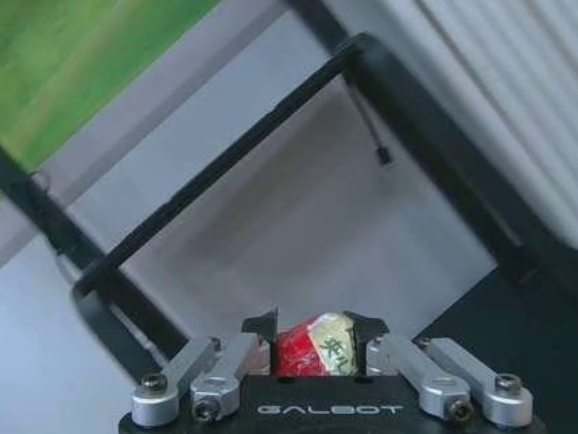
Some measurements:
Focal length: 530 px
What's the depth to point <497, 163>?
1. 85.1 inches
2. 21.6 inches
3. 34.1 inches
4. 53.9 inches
3
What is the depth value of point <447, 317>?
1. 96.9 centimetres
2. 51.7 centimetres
1
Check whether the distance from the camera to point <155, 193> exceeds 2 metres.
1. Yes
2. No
2
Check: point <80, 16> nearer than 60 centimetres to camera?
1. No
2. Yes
1
